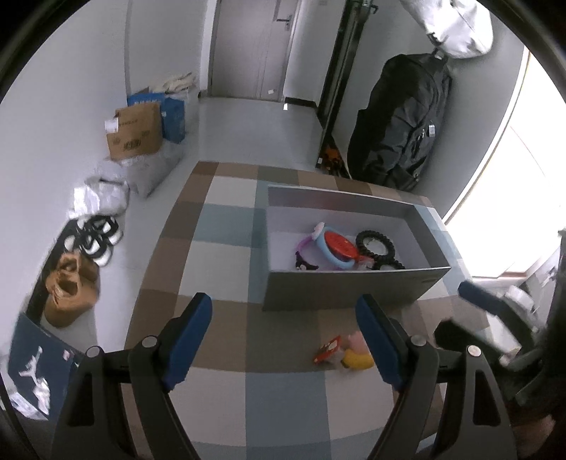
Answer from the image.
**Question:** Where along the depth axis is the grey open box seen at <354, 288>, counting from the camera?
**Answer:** Around 165 millimeters.

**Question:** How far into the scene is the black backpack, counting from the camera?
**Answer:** Somewhere near 396 millimeters.

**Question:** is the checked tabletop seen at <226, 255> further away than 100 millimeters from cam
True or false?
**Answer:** true

